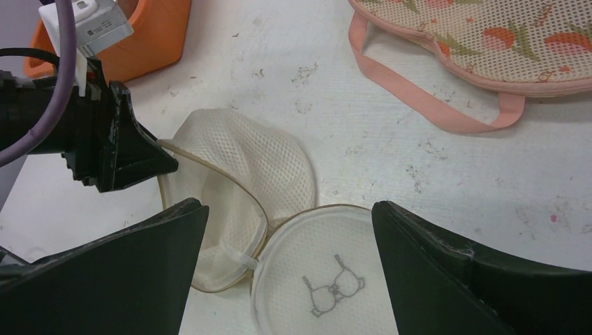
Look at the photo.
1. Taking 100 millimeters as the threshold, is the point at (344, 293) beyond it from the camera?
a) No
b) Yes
b
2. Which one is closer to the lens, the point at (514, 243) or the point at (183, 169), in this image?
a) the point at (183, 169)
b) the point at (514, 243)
b
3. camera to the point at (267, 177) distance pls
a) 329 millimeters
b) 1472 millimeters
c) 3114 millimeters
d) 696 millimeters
a
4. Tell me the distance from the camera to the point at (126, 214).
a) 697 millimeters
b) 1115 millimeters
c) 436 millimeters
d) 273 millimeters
c
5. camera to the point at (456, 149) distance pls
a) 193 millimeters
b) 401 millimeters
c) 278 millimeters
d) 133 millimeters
c
